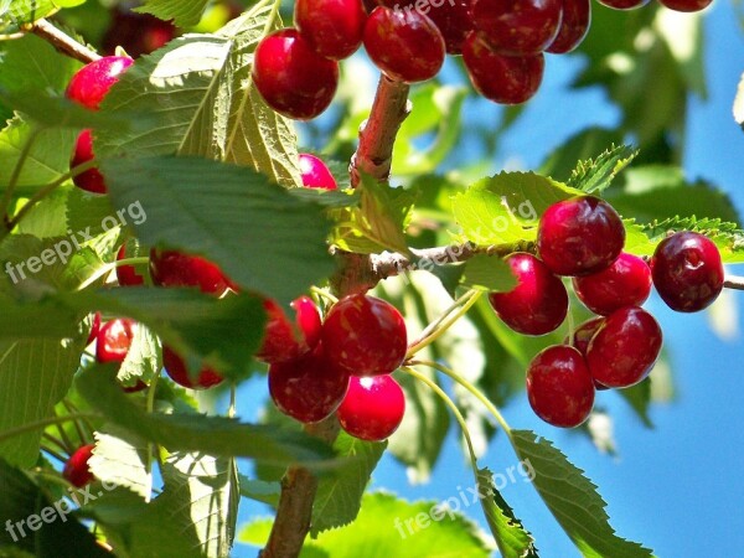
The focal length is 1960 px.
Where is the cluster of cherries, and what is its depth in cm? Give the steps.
Pixel: (606, 295)
Opposite edges: (527, 394), (676, 233)
Size in the image = √((676 − 527)² + (394 − 233)²) = 219 px
Actual size ≈ 5.7 cm
Distance = focal length × actual size / size in the image = 1960 × 5.7 / 219 = 51.0 cm
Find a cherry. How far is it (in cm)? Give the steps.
Pixel: (293, 76)
Opposite edges: (263, 39), (323, 110)
Size in the image = √((323 − 263)² + (110 − 39)²) = 93 px
Actual size ≈ 2.3 cm
Distance = focal length × actual size / size in the image = 1960 × 2.3 / 93 = 48.5 cm
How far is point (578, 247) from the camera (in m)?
0.484
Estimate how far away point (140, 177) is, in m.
0.416
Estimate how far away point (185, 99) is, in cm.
49.5
